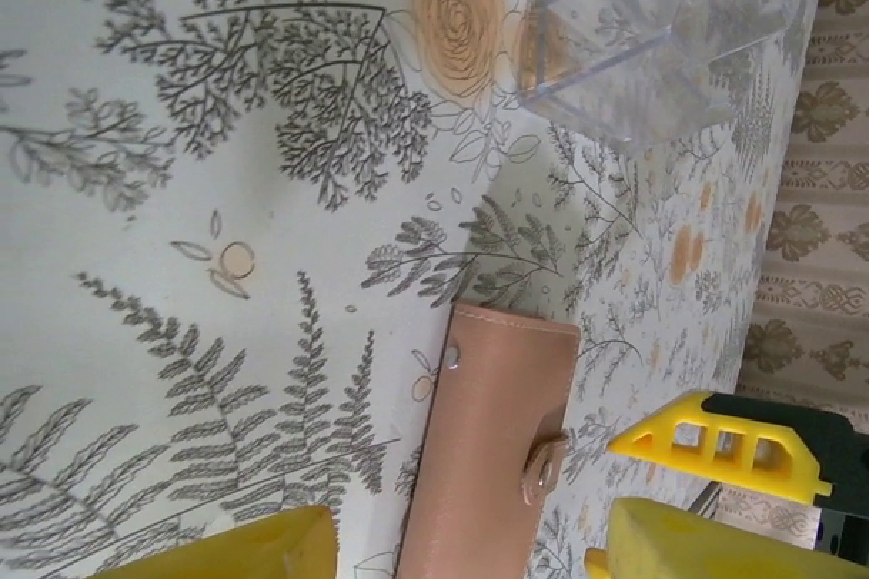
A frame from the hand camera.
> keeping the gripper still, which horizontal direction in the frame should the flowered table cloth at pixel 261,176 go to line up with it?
right
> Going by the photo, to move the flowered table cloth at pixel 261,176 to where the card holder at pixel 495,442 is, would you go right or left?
right
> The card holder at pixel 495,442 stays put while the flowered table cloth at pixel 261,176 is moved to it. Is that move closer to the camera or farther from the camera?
farther
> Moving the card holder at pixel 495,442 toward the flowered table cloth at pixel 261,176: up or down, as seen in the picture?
up
